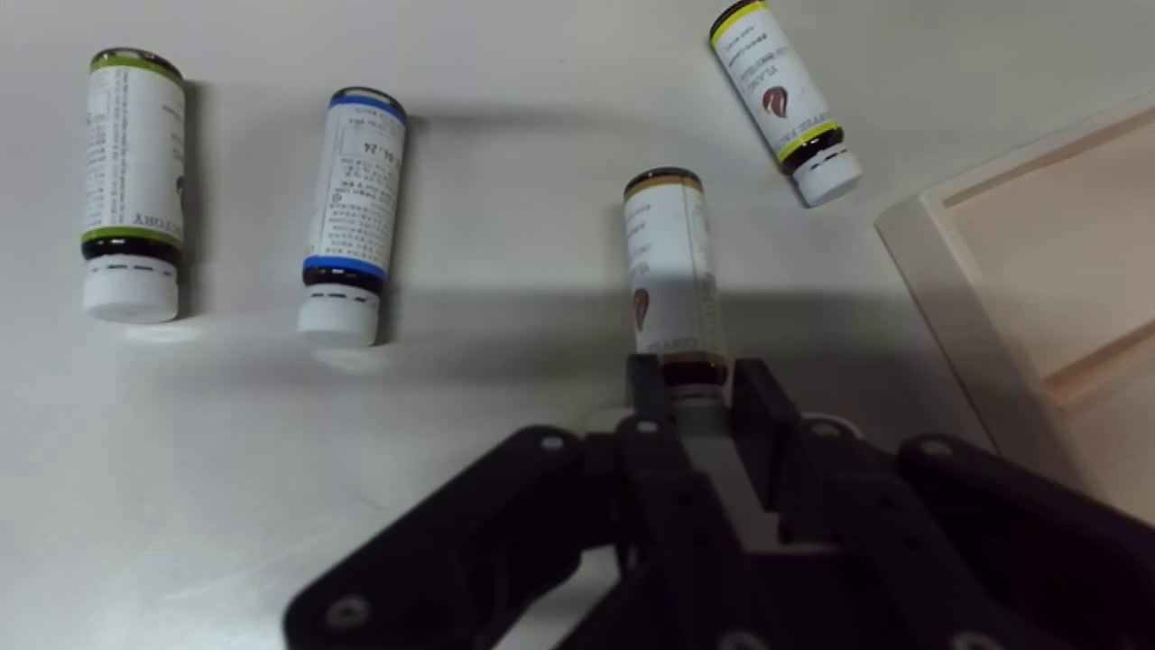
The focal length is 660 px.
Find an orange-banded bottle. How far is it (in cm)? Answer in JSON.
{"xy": [672, 263], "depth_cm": 18.6}
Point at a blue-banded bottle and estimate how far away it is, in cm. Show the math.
Position in the image: (354, 193)
Opposite edges: (335, 347), (370, 88)
Apparent size = sqrt((370 - 335)**2 + (347 - 88)**2) = 261 px
Actual size ~ 7.9 cm
Distance = focal length * actual size / apparent size = 660 * 7.9 / 261 = 20.0 cm
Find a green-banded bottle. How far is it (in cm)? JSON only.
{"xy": [134, 171], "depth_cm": 18.2}
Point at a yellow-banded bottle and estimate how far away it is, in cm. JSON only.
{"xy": [778, 90], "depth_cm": 23.8}
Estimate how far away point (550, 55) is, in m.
0.244
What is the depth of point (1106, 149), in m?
0.284
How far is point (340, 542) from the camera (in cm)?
19.0
